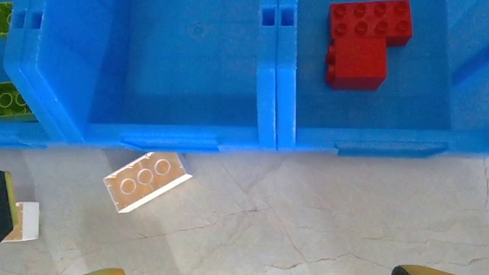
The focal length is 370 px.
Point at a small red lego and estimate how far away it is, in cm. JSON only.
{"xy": [363, 19], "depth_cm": 29.5}
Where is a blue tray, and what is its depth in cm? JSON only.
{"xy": [465, 88], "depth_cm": 27.2}
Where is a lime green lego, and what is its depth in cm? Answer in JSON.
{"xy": [4, 6], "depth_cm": 32.6}
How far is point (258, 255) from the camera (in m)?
0.30
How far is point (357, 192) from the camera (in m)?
0.30
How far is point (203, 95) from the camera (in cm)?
31.9
